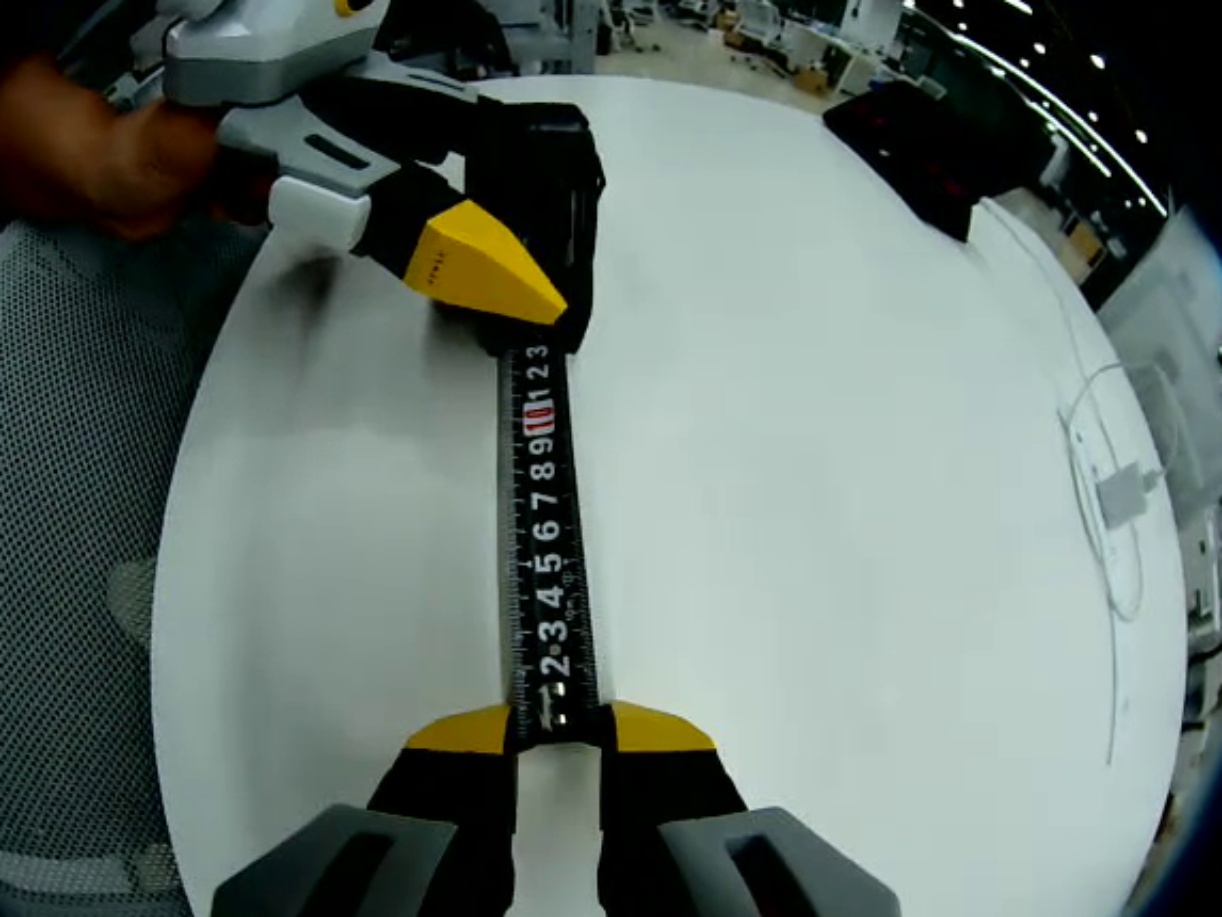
The span of the tape measure from edge to edge is 2.2 cm.
The range from the camera to the tape measure is 10.9 cm.
